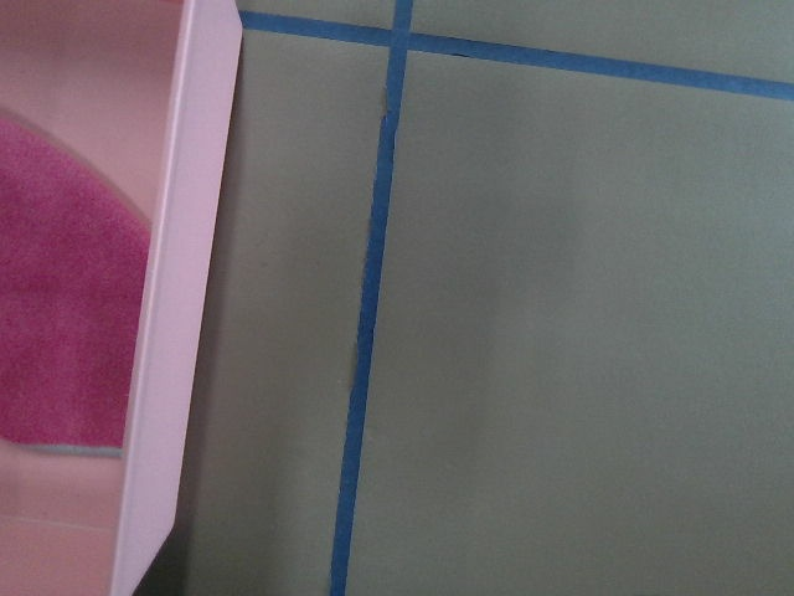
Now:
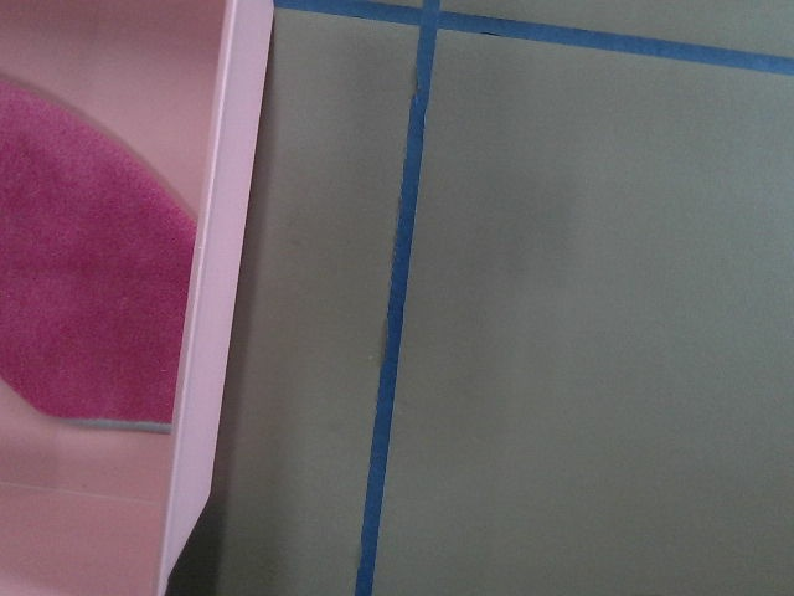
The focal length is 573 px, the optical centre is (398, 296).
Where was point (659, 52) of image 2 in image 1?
[630, 74]
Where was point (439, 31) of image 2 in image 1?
[409, 52]
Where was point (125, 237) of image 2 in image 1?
[89, 259]
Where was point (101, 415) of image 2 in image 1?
[62, 441]
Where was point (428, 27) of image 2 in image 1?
[398, 48]
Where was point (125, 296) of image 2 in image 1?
[89, 319]
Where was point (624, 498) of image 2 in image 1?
[600, 525]
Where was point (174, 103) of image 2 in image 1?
[140, 123]
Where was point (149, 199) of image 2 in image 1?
[114, 220]
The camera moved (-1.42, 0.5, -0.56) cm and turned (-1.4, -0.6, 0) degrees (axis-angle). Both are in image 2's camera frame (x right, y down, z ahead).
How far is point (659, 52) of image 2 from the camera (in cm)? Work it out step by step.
Match in image 1: (630, 74)
Lens distortion: small
With the camera's turn undone = (630, 74) rotated by (1.4, 0.6, 0) degrees = (639, 57)
Disparity in x = 639 - 659 = -20 px
Pixels from centre = 639 - 398 = 241 px
Depth = (focal length * move right - pixels from centre * move ahead) / disparity = (573 * (-1.42) - 241 * (-0.56)) / (-20) = (-813.66 - (-134.96)) / (-20) = -678.7 / (-20) = 33.9 cm
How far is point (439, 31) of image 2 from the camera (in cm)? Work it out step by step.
Match in image 1: (409, 52)
Lens distortion: small
With the camera's turn undone = (409, 52) rotated by (1.4, 0.6, 0) degrees = (415, 35)
Disparity in x = 415 - 439 = -24 px
Pixels from centre = 415 - 398 = 17 px
Depth = (focal length * move right - pixels from centre * move ahead) / disparity = (573 * (-1.42) - 17 * (-0.56)) / (-24) = (-813.66 - (-9.52)) / (-24) = -804.14 / (-24) = 33.5 cm
